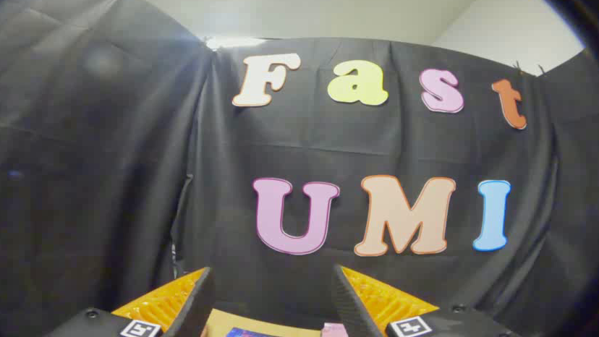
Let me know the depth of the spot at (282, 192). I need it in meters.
Estimated at 0.992 meters.

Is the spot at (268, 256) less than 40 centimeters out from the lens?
No

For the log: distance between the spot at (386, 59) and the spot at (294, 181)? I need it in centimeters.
Looks like 84.1 centimeters.

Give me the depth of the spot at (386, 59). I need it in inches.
About 40.4 inches from the camera.

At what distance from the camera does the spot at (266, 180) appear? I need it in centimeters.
101.2 centimeters from the camera.

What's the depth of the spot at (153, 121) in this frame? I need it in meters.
Depth: 0.861 meters.

